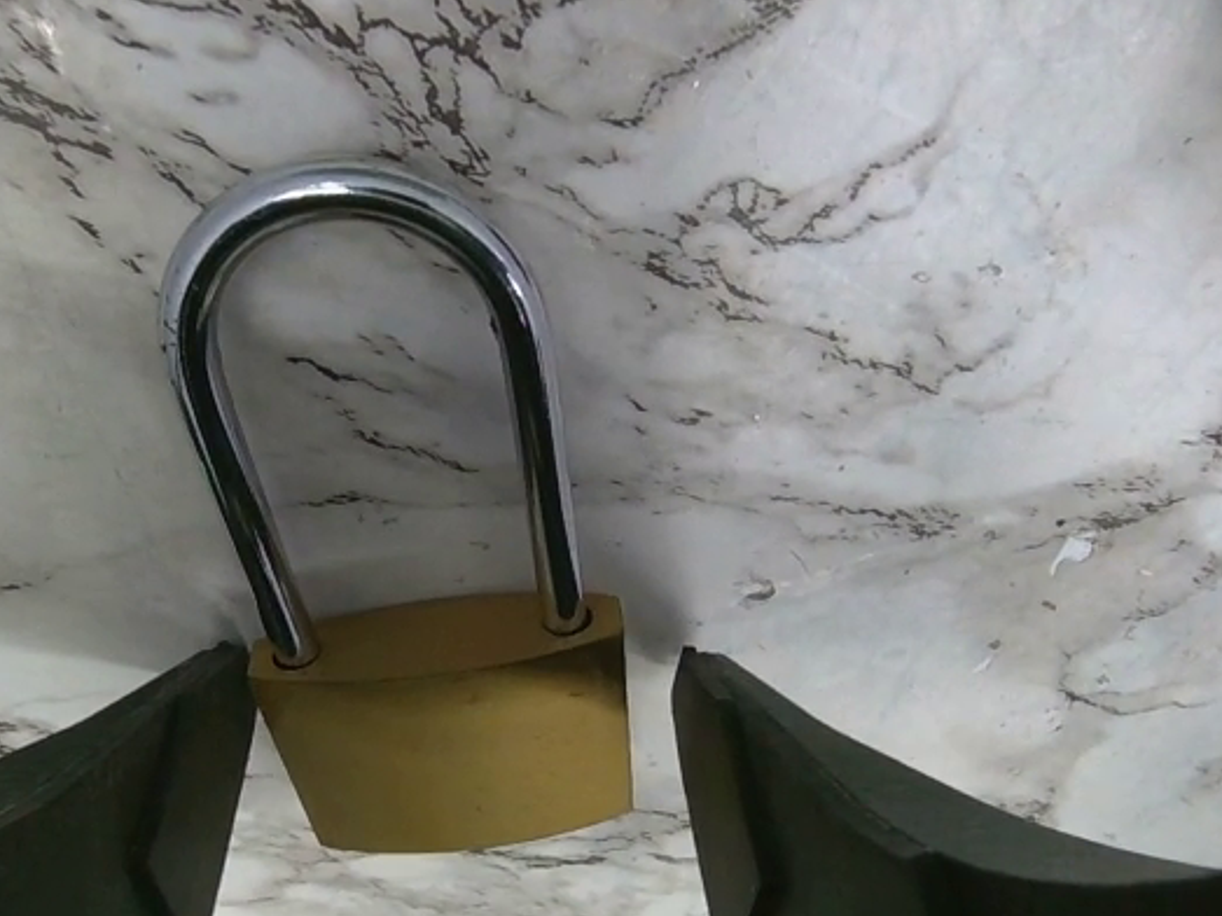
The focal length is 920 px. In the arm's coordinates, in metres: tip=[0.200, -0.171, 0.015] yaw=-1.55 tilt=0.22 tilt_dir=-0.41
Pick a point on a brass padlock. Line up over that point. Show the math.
Brass padlock: pixel (456, 723)
Spot straight below the gripper: (461, 669)
Error right in the picture ≈ -0.001 m
Error up in the picture ≈ 0.002 m
Picture right, in the arm's axes = (cos(yaw), sin(yaw)) = (cos(-1.55), sin(-1.55)) = (0.021, -1.000)
Picture up, in the arm's axes = (-sin(yaw), cos(yaw)) = (1.000, 0.021)
Move = error right * picture right + error up * picture up = -0.001 * (0.021, -1.000) + 0.002 * (1.000, 0.021) = (0.002, 0.001) m
New position = tip + move = (0.200, -0.171) + (0.002, 0.001) = (0.202, -0.170) m
Length of the move = sqrt(0.002^2 + 0.001^2) = 0.002 m
Lined up before moving (within 0.02 m)? 0.002 < 0.02, so yes
